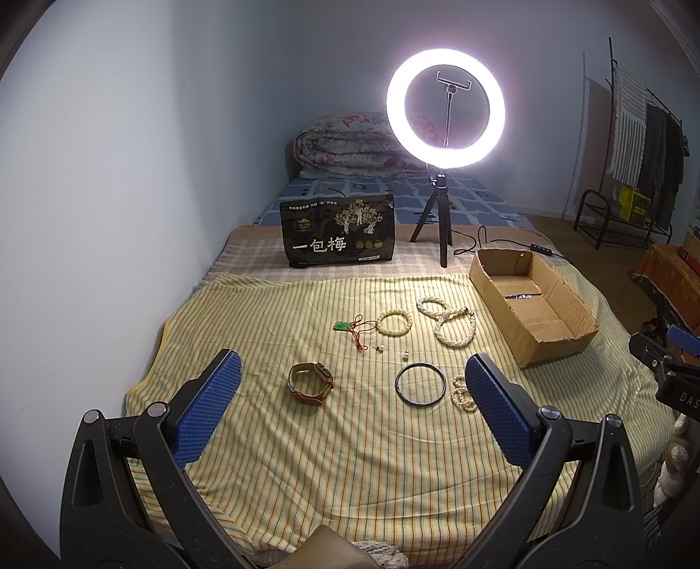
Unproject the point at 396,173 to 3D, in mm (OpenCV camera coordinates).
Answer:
(223, -509, 1251)

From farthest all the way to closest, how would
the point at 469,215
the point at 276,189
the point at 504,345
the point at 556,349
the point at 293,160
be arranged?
the point at 293,160
the point at 276,189
the point at 469,215
the point at 504,345
the point at 556,349

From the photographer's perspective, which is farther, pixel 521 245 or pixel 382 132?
pixel 382 132

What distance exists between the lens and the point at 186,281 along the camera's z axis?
1.596 ft

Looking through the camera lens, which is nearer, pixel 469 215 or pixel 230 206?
pixel 230 206

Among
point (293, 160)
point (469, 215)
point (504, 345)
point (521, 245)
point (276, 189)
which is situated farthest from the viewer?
point (293, 160)

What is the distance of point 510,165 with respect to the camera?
64.34 inches

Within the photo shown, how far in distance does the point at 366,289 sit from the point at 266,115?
82.1 centimetres

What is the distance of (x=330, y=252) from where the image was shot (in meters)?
0.568

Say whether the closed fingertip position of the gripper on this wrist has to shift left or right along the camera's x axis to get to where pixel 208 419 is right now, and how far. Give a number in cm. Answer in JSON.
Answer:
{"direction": "left", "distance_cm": 4.9}

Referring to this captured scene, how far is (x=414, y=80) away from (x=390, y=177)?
871 mm

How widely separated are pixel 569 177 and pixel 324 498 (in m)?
2.551

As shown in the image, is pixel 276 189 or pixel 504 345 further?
pixel 276 189

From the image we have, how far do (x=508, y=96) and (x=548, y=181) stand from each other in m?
0.771

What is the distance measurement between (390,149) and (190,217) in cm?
99.2

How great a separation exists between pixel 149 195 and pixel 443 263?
0.611m

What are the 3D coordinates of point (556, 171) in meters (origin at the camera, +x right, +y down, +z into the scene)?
(1.663, -0.848, 1.593)

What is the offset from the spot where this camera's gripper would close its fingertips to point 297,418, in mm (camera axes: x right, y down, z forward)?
(-66, 141, 167)

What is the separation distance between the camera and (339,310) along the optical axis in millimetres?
462

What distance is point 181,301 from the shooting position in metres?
0.467

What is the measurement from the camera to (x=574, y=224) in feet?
5.221

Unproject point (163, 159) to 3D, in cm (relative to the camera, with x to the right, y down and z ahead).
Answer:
(-34.4, -21.5, 37.3)

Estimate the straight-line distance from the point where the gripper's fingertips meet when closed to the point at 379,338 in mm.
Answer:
289

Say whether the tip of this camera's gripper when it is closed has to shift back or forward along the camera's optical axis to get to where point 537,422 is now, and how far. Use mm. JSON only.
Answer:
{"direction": "back", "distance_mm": 74}

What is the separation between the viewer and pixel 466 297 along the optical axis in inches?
18.96

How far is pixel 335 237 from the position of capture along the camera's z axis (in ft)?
1.828

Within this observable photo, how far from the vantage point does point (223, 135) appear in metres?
0.587
